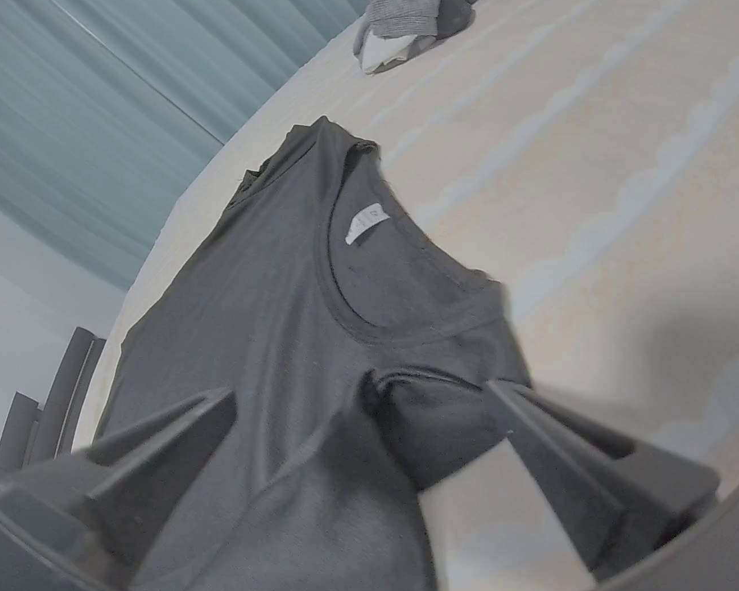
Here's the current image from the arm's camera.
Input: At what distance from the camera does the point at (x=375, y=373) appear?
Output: The depth is 13.2 cm.
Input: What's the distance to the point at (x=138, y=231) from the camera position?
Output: Depth: 170.4 cm.
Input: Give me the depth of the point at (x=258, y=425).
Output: Maybe 16.5 cm.
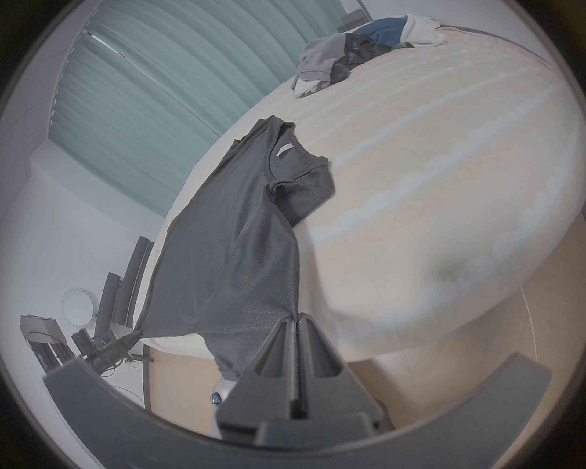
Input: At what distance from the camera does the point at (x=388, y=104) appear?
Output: The depth is 15.1 cm.
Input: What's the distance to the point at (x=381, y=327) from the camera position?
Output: Depth: 8.2 cm.
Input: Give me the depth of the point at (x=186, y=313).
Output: Maybe 20.0 cm.
